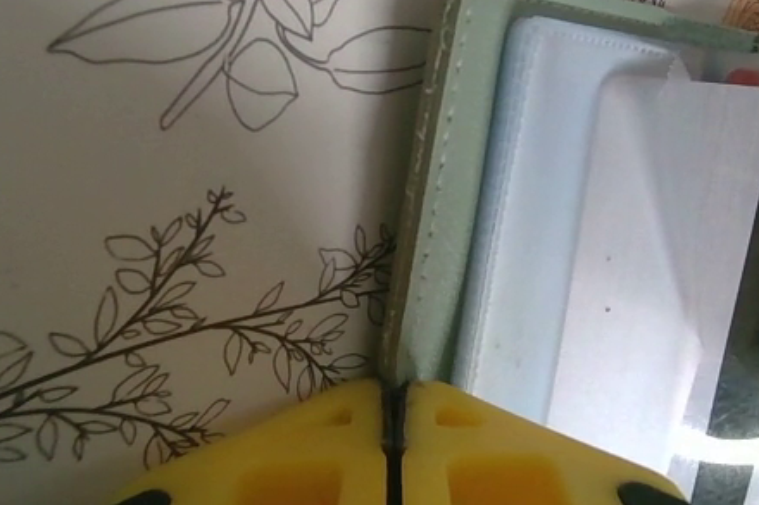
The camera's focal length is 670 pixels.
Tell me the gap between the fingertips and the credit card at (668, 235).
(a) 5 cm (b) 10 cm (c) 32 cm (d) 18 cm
(a) 5 cm
